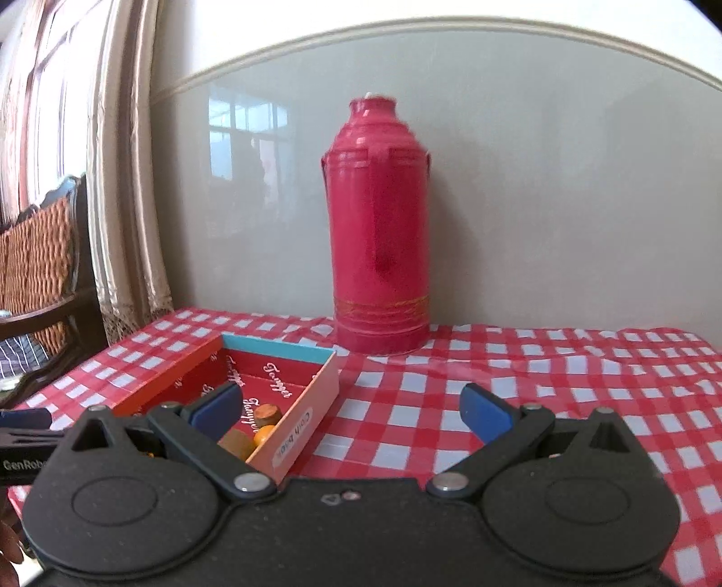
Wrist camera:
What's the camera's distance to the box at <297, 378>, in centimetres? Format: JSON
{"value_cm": 39.5}

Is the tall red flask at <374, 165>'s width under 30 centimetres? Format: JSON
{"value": true}

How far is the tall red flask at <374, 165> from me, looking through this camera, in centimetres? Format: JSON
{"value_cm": 34.9}

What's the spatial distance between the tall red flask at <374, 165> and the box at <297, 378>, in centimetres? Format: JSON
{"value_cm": 26.2}

